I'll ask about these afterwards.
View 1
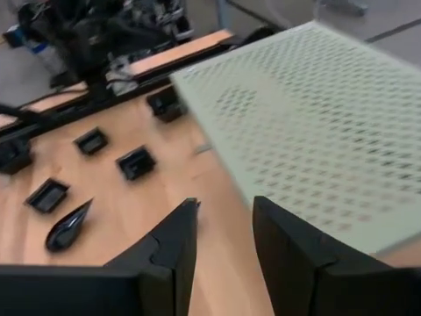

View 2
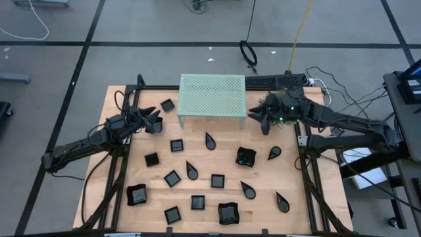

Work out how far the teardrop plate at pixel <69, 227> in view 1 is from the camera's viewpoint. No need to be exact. 0.41 m
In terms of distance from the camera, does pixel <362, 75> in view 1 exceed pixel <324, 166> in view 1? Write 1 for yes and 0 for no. 1
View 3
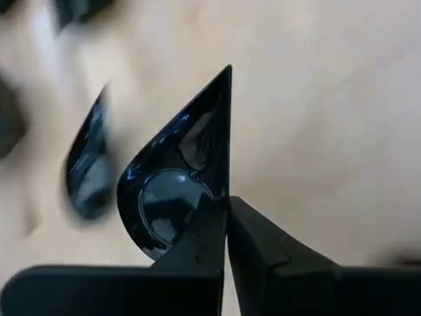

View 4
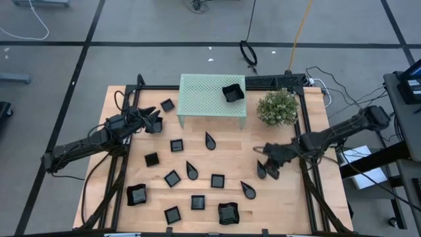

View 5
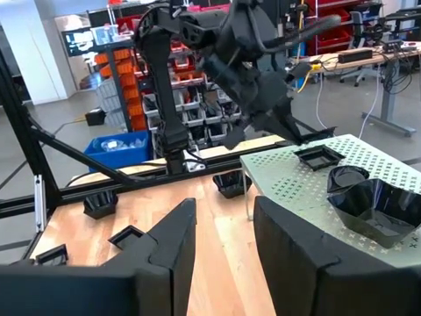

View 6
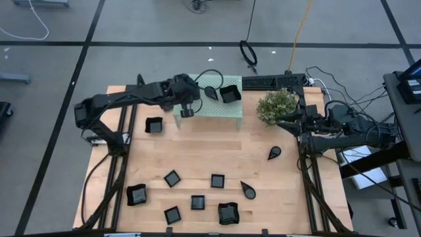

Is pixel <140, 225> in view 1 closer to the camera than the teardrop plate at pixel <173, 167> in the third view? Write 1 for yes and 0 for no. 0
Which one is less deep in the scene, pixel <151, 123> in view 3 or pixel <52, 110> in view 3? pixel <151, 123> in view 3
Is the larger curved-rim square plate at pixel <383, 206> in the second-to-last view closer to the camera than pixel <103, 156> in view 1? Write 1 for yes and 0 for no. 1
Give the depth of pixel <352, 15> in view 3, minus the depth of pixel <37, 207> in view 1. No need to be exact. -0.31 m
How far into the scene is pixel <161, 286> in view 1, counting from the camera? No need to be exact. 0.05 m
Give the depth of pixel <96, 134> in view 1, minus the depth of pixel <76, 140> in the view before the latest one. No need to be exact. -2.93 m
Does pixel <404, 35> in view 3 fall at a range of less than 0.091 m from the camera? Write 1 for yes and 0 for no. 0
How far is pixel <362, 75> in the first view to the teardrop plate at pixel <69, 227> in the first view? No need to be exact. 0.43 m
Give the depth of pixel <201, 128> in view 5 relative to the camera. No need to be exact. 2.39 m
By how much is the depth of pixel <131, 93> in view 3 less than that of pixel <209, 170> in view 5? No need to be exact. 0.62 m
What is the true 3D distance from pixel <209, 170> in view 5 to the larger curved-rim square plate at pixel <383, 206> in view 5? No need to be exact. 0.51 m
